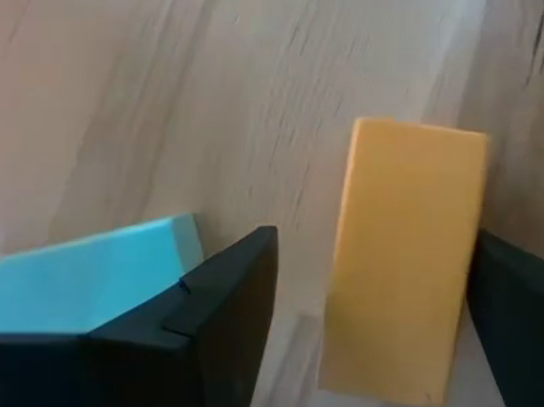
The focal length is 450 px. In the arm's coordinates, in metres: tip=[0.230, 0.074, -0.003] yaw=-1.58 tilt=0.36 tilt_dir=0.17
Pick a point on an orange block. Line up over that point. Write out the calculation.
Orange block: pixel (402, 258)
Where the gripper would land: (376, 250)
Gap right in the picture ≈ 0.005 m
Gap up in the picture ≈ 0.001 m
Picture right, in the arm's axes = (cos(yaw), sin(yaw)) = (cos(-1.58), sin(-1.58)) = (-0.009, -1.000)
Picture up, in the arm's axes = (-sin(yaw), cos(yaw)) = (1.000, -0.009)
Move = gap right * picture right + gap up * picture up = 0.005 * (-0.009, -1.000) + 0.001 * (1.000, -0.009) = (0.001, -0.005) m
New position = tip + move = (0.230, 0.074) + (0.001, -0.005) = (0.231, 0.069) m
Distance to move = sqrt(0.001^2 + (-0.005)^2) = 0.005 m
Lined up to begin with (within 0.02 m)? 0.005 < 0.02, so yes
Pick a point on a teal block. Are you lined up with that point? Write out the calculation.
Teal block: pixel (87, 274)
Where the gripper would land: (376, 250)
Gap right in the picture ≈ -0.074 m
Gap up in the picture ≈ -0.007 m
Picture right, in the arm's axes = (cos(yaw), sin(yaw)) = (cos(-1.58), sin(-1.58)) = (-0.009, -1.000)
Picture up, in the arm's axes = (-sin(yaw), cos(yaw)) = (1.000, -0.009)
Move = gap right * picture right + gap up * picture up = -0.074 * (-0.009, -1.000) + (-0.007) * (1.000, -0.009) = (-0.006, 0.074) m
New position = tip + move = (0.230, 0.074) + (-0.006, 0.074) = (0.224, 0.148) m
Distance to move = sqrt((-0.006)^2 + 0.074^2) = 0.074 m
Lined up (within 0.02 m)? 0.074 >= 0.02, so no
